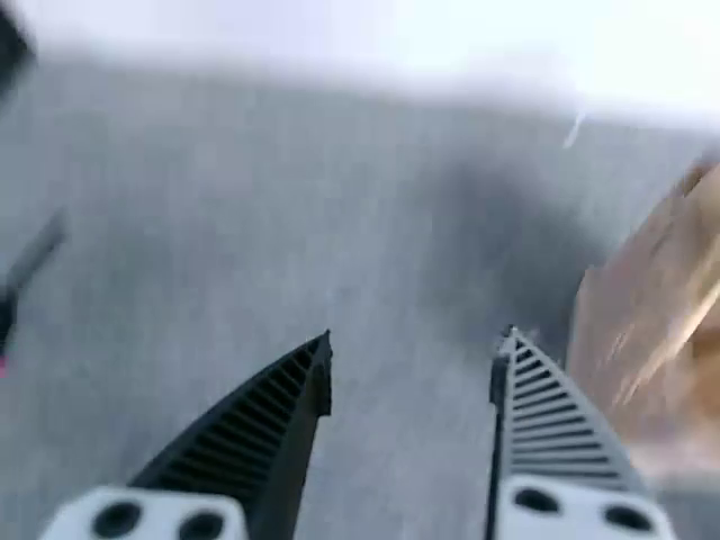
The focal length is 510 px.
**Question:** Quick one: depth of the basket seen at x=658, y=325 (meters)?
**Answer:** ~0.232 m

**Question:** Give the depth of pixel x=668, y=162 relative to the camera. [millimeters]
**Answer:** ~431 mm

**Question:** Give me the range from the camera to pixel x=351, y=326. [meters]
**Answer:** ~0.379 m

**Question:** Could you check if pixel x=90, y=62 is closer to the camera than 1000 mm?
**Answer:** Yes

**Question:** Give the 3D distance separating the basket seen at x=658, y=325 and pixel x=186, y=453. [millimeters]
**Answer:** ~221 mm

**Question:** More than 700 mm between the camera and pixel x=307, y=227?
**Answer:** No

